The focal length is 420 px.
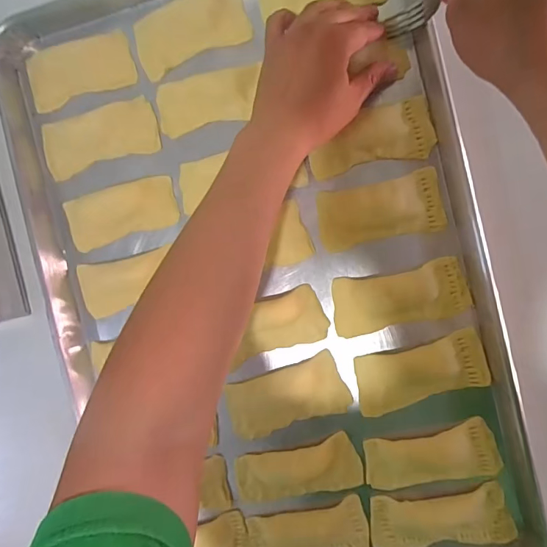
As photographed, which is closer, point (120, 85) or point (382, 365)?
point (382, 365)

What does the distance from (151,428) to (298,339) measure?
0.179 metres

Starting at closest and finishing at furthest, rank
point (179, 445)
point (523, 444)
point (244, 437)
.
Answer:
point (179, 445)
point (523, 444)
point (244, 437)

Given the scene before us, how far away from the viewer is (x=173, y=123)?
40.6cm

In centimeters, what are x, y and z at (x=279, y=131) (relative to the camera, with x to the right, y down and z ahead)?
(0.6, -10.5, 30.7)

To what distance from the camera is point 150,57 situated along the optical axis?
0.408 metres

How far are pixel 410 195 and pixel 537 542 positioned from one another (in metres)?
0.323

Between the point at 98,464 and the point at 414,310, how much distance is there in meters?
0.269

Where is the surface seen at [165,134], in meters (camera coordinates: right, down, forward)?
(-0.104, -0.136, 0.411)

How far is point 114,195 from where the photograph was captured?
0.412m

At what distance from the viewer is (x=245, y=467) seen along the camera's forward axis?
41.6cm

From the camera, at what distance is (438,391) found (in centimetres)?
37.0

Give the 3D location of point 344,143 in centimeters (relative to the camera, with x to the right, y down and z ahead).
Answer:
(6.5, -11.7, 37.1)

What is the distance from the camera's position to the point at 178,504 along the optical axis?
248 mm

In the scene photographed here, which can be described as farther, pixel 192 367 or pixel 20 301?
pixel 20 301

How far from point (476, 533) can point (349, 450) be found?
0.137m

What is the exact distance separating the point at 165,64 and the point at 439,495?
0.483 meters

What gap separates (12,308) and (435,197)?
422 mm

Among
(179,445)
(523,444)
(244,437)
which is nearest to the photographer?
(179,445)

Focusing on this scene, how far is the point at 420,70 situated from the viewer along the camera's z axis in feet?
1.197

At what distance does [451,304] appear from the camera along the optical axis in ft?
1.207

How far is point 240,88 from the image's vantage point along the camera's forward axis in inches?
15.16
